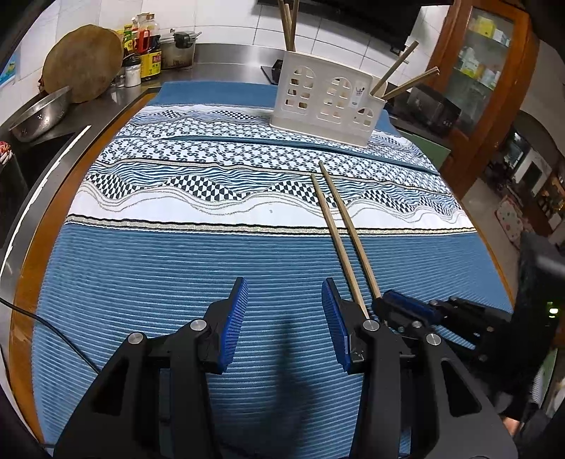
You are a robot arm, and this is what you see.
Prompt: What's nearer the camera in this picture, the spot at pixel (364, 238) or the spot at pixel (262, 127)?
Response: the spot at pixel (364, 238)

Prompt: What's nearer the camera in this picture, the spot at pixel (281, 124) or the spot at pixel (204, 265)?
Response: the spot at pixel (204, 265)

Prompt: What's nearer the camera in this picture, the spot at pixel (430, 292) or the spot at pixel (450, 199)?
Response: the spot at pixel (430, 292)

